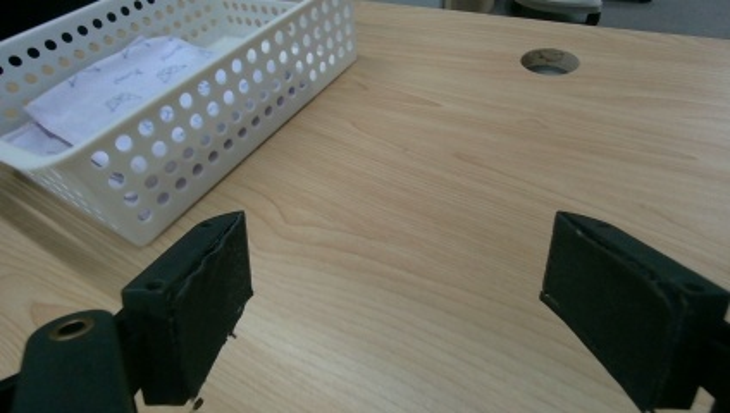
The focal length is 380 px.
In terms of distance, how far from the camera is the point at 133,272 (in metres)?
0.229

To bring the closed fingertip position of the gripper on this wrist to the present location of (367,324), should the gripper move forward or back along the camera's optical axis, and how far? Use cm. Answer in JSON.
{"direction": "forward", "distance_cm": 7.8}

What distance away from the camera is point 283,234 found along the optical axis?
0.236m

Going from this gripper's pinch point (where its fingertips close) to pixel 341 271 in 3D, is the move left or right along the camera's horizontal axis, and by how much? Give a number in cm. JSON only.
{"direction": "left", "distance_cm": 2.2}

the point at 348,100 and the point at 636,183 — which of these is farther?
the point at 348,100

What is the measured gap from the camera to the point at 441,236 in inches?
8.72

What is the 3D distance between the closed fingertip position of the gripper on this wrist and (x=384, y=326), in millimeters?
93

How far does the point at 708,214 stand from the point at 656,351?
0.206 metres

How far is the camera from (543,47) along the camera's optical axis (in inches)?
14.11

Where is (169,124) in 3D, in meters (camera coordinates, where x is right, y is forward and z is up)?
(-0.115, 0.221, 0.048)

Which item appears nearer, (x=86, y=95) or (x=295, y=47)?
(x=295, y=47)

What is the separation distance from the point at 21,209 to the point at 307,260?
23.7 centimetres

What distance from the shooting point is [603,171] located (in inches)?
9.51

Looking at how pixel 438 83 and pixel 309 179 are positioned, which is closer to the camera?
pixel 309 179

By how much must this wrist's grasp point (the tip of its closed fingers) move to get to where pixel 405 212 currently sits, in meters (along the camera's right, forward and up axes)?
(0.017, 0.125, 0.002)

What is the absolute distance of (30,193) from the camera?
0.294 m

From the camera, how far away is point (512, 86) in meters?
0.318

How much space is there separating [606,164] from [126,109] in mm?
367

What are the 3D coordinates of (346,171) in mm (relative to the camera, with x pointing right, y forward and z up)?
(-13, 270, 25)

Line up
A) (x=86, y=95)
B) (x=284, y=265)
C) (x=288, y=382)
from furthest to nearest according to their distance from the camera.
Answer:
(x=86, y=95) → (x=284, y=265) → (x=288, y=382)

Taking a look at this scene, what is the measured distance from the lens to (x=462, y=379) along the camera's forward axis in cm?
16.7

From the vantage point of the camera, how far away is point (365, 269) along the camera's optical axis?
0.212 metres

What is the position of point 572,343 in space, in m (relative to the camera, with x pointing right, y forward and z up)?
(0.096, 0.172, -0.064)

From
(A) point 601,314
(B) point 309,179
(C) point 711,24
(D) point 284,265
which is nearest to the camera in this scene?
(A) point 601,314

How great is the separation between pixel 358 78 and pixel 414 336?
0.837 ft

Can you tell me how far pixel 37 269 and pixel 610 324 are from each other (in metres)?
0.310

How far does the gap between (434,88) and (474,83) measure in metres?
0.035
